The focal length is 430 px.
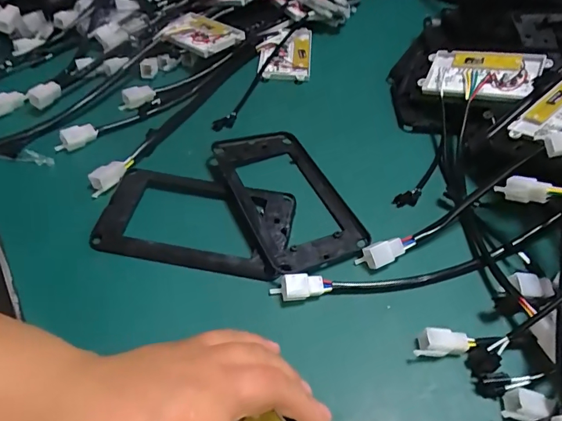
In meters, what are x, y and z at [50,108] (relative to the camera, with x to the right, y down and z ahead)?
(-0.245, -0.109, 0.461)

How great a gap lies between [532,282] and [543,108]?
0.169 meters

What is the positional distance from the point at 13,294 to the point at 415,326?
294mm

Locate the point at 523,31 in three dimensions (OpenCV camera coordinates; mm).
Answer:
(263, -195, 470)

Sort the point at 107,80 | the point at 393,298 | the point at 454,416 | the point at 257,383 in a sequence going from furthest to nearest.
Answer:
the point at 107,80 → the point at 393,298 → the point at 454,416 → the point at 257,383

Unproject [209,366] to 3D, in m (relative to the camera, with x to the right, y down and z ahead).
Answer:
(-0.040, 0.087, 0.241)

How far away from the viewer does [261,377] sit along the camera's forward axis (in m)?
0.242

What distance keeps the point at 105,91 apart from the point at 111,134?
0.233ft

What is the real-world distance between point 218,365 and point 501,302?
0.212 meters

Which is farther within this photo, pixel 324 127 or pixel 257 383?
pixel 324 127

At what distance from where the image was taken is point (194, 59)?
1.703 feet

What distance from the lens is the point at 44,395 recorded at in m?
0.214

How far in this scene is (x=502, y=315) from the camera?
0.321 meters

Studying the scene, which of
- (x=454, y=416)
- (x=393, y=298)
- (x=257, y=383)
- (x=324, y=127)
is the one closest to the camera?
(x=257, y=383)

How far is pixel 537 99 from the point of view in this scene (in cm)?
40.2

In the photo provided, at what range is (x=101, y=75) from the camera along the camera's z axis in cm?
50.1

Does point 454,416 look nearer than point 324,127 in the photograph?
Yes

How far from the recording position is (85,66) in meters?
0.511

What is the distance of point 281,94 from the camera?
0.496 metres

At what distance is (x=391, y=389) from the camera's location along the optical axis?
288 millimetres

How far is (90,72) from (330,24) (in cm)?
30.7

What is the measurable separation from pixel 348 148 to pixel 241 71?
0.581 feet

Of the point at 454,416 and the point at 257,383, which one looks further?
the point at 454,416
